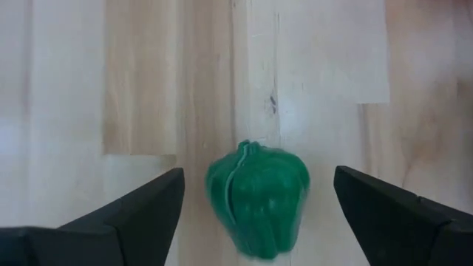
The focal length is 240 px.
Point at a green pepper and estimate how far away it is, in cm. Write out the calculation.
Position in the image: (256, 179)
Edges: (240, 251), (266, 147)
Span in the image = √((266 − 240)² + (251 − 147)²) = 107 px
Actual span ≈ 5.0 cm
Depth = focal length × actual span / span in the image = 240 × 5.0 / 107 = 11.2 cm
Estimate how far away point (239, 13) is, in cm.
14.9
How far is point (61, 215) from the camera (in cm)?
13.8
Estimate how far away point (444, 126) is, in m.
0.15
